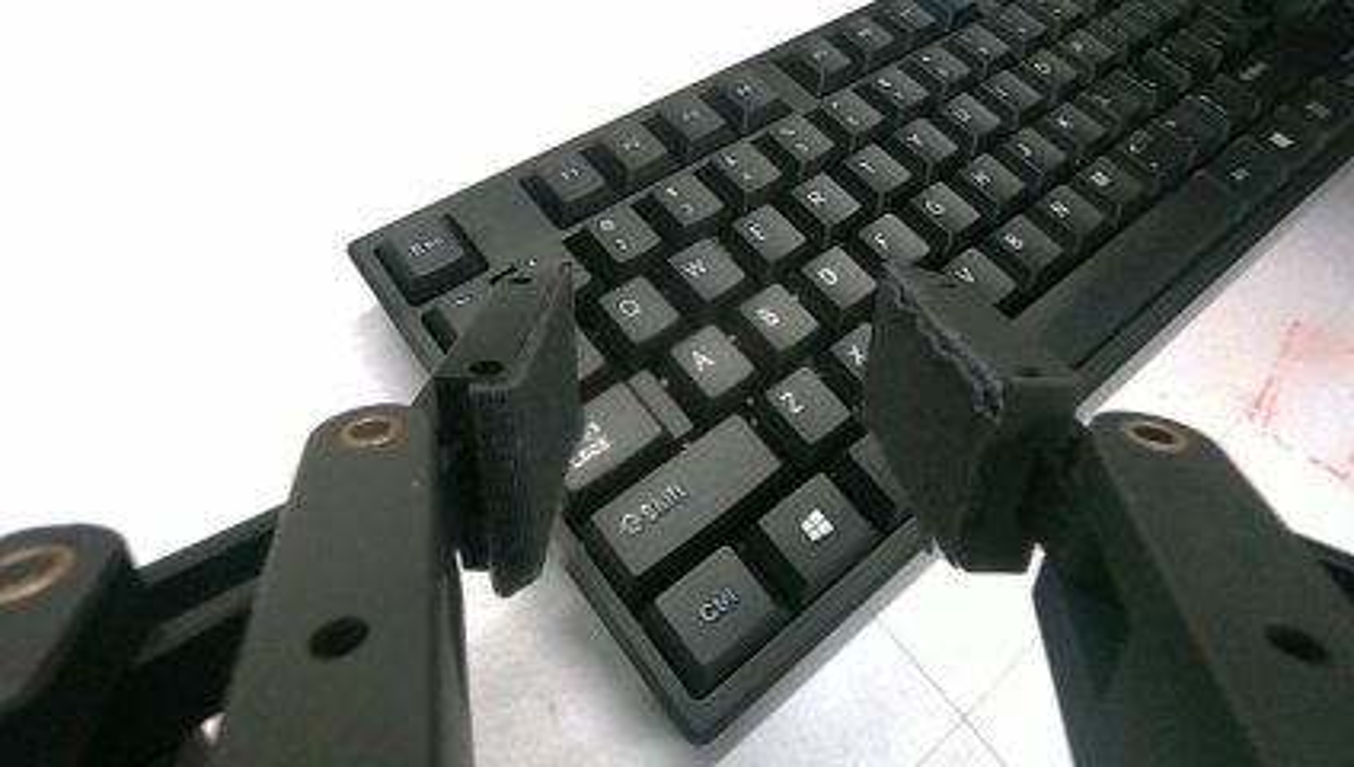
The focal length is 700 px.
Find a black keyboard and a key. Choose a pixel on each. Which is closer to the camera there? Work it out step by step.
Black keyboard: at (1055, 151), depth ≈ 18.4 cm
Key: at (659, 525), depth ≈ 12.6 cm
Compare the depths: 12.6 < 18.4
Closer to the camera: key
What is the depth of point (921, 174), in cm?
17.9
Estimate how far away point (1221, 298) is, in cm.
19.0
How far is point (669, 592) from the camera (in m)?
0.121
